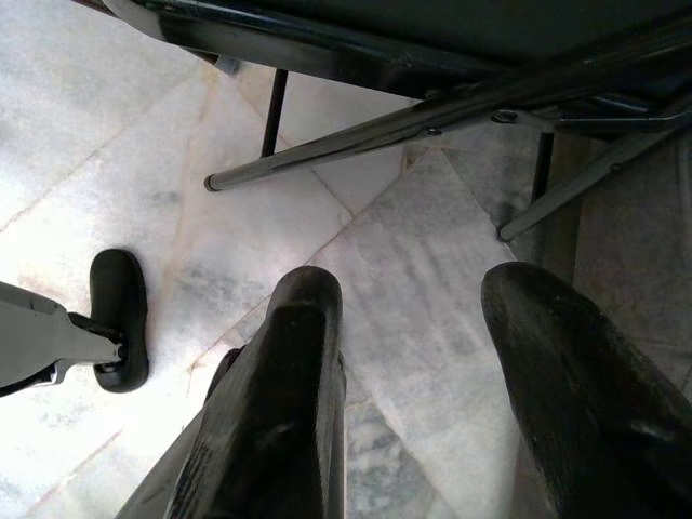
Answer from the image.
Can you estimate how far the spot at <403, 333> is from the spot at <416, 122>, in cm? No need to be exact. Estimated: 45 centimeters.
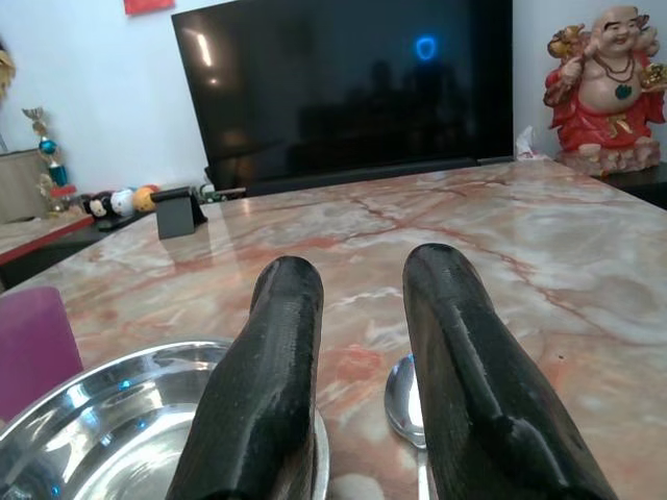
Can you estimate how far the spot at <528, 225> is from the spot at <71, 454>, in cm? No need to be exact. Estimated: 49 centimeters.
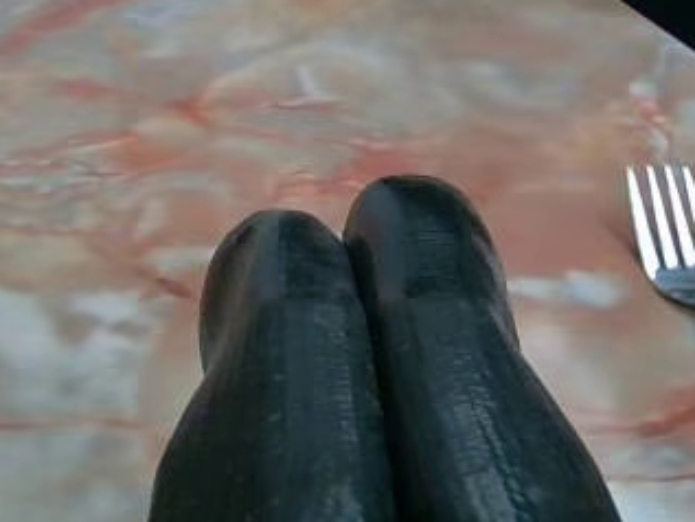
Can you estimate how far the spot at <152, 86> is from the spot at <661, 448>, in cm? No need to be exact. Estimated: 23 centimeters.
